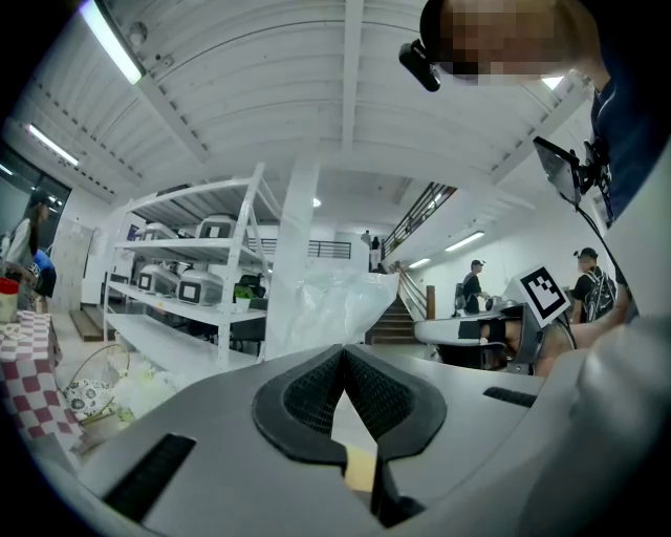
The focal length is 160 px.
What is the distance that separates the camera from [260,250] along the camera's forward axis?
1048 mm

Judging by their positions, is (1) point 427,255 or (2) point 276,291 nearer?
(2) point 276,291

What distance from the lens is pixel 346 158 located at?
5.018 feet

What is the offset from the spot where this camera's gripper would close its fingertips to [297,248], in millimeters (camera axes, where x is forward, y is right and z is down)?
(1148, -349, -216)

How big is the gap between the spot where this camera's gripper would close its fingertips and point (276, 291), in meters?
1.163

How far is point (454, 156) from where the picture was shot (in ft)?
4.715

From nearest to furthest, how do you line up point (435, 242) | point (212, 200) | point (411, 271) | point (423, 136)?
point (212, 200)
point (423, 136)
point (435, 242)
point (411, 271)

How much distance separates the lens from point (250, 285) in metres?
2.158

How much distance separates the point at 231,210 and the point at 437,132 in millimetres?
2193

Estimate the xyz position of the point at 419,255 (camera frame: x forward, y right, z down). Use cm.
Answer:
(483.4, 262.3, -41.2)

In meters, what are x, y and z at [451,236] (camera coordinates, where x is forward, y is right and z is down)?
(3.490, 2.831, -0.798)

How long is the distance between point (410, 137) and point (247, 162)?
1.885 m

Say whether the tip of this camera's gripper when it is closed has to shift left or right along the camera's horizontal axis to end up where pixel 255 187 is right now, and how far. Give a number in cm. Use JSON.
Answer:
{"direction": "left", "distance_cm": 52.6}

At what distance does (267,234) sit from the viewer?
20.123 feet

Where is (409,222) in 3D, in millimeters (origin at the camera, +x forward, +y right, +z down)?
(4653, 2204, -1422)

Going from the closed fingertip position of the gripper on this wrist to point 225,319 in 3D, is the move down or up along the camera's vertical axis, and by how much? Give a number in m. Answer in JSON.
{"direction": "down", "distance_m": 0.209}

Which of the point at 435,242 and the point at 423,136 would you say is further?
the point at 435,242

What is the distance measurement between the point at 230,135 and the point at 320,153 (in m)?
1.140

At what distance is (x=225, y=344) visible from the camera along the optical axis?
0.671m

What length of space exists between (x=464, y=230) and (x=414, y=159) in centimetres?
260.7

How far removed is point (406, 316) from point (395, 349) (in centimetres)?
136.0

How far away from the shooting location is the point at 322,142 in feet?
4.951

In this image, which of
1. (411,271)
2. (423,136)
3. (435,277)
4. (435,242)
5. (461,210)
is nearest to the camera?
(423,136)

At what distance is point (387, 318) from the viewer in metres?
3.624

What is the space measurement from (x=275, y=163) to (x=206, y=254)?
124.3cm

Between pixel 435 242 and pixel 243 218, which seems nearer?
pixel 243 218

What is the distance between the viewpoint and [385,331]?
10.538 ft
